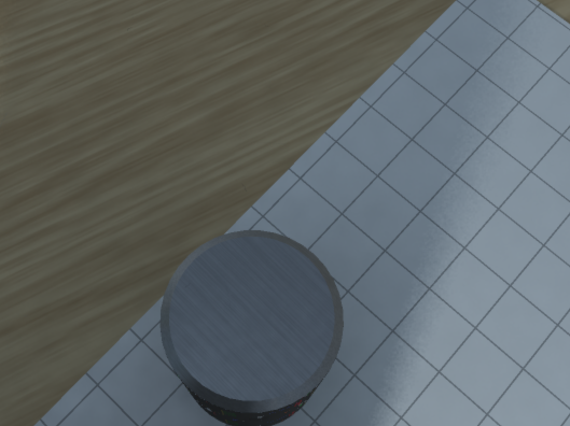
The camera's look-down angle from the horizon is 71 deg.
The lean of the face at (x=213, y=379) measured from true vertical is 90 deg.
